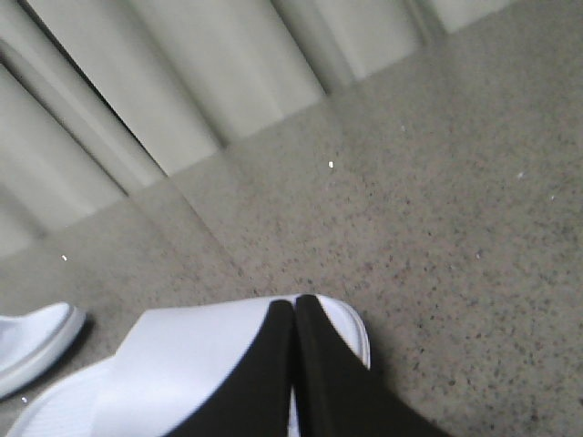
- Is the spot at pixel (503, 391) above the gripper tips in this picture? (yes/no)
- No
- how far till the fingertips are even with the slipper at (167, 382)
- Approximately 70mm
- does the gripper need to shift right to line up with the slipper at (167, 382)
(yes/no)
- No
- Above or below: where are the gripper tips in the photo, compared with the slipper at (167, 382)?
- Above
